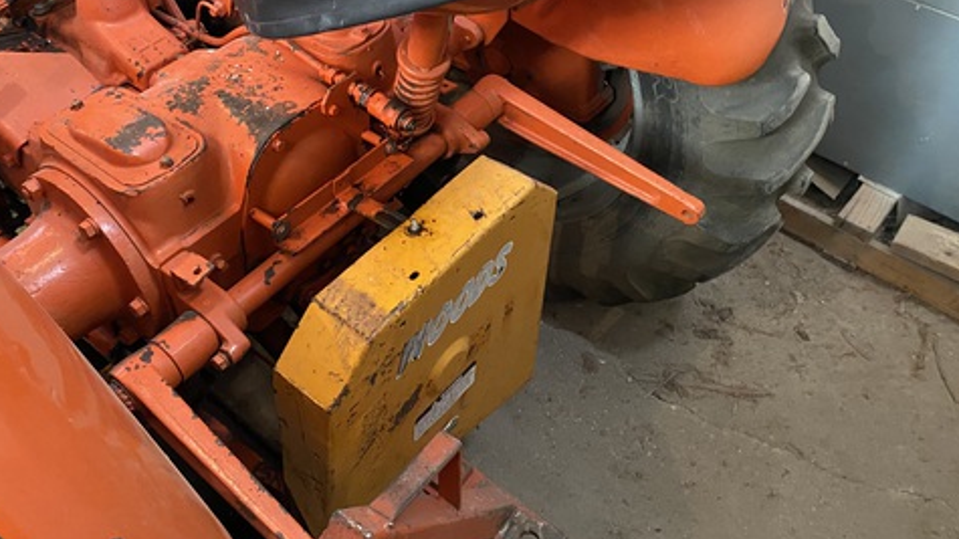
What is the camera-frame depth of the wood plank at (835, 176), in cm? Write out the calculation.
Opposite edges: (807, 166), (853, 190)
Physical size across the line of sight ≈ 13.5 cm
Size in pixels = √((853 - 807)² + (190 - 166)²) = 52 px
Focal length ≈ 930 px
Depth = focal length × physical size / size in pixels = 930 × 13.5 / 52 = 241.4 cm
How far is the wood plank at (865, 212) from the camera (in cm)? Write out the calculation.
Opposite edges: (881, 185), (854, 232)
Physical size across the line of sight ≈ 13.3 cm
Size in pixels = √((881 - 854)² + (232 - 185)²) = 54 px
Depth = focal length × physical size / size in pixels = 930 × 13.3 / 54 = 229.1 cm
